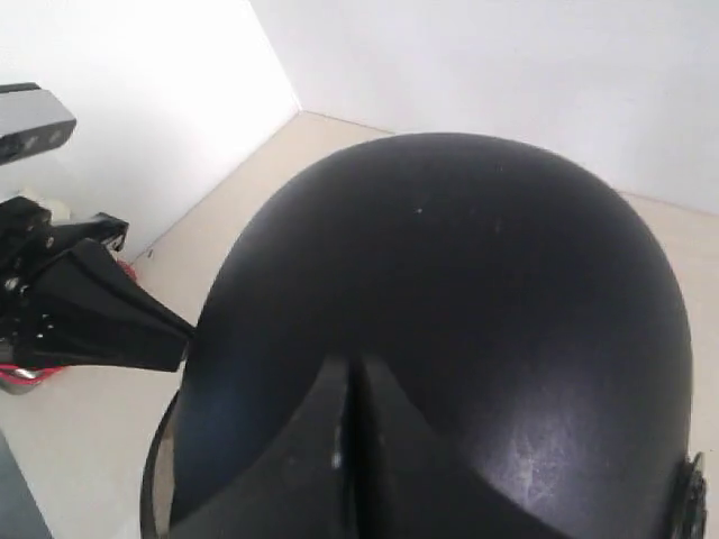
depth at the surface at (235, 207) (inches): 37.6
real distance the surface at (278, 161) to the surface at (579, 131) (inches): 21.4
camera range to the surface at (693, 241) (inches): 23.3
nearest pick (the surface at (646, 171), the surface at (278, 161)): surface at (646, 171)
